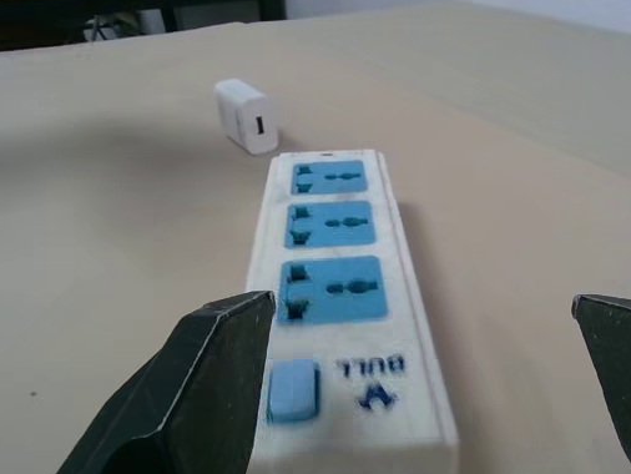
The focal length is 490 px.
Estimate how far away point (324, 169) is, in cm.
23.9
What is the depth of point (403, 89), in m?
0.439
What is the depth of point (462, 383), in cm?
16.8
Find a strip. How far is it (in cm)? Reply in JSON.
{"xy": [337, 271], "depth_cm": 17.2}
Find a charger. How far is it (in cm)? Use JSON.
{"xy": [248, 116], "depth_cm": 31.2}
